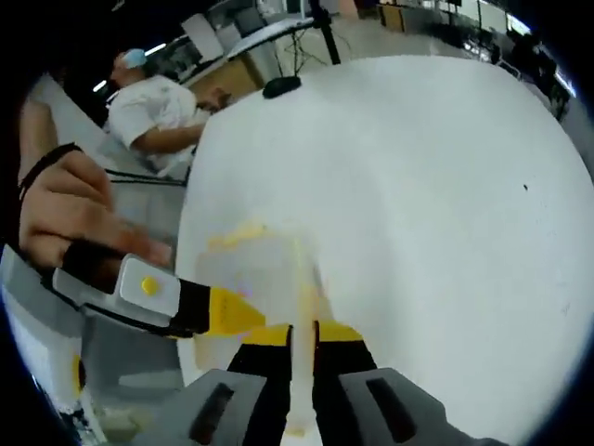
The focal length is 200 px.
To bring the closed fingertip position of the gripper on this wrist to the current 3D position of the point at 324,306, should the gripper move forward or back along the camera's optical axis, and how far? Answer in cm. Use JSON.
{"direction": "forward", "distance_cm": 6.5}

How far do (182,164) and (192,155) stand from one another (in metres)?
0.052

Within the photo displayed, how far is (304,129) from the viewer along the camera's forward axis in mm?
307

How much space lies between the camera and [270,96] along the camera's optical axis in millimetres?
392

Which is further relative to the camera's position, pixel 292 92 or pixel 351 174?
pixel 292 92

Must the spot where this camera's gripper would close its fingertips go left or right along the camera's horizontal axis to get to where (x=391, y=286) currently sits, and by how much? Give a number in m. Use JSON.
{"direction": "right", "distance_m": 0.081}

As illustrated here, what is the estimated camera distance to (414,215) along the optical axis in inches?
7.75

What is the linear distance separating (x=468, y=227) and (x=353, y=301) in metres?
0.163

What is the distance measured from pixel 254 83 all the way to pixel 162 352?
83.62 inches

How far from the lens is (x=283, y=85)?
1.229 ft

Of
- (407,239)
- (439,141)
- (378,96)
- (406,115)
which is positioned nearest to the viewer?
(407,239)

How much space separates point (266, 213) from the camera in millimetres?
262

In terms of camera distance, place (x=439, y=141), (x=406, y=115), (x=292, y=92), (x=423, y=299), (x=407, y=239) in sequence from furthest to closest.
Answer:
(x=292, y=92) → (x=406, y=115) → (x=439, y=141) → (x=407, y=239) → (x=423, y=299)

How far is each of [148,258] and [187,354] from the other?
0.242 meters

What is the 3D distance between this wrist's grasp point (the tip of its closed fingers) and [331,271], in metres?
0.081

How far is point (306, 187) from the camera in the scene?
0.257 metres

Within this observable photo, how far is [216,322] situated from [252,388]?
0.050 m

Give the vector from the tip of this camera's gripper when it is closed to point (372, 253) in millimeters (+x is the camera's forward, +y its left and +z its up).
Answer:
(70, -66, 29)

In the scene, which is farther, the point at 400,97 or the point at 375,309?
the point at 400,97

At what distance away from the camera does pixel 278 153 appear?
0.989 ft

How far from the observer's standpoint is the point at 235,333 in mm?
95

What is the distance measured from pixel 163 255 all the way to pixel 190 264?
0.722ft

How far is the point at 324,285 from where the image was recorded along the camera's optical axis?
0.201 meters

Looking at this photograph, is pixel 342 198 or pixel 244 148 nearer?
pixel 342 198

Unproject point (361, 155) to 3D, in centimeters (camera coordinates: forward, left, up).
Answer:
(25.0, -8.5, 10.1)

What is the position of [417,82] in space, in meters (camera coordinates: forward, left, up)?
(0.285, -0.259, 0.324)

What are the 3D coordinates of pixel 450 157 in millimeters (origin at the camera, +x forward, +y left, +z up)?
(204, -213, 100)
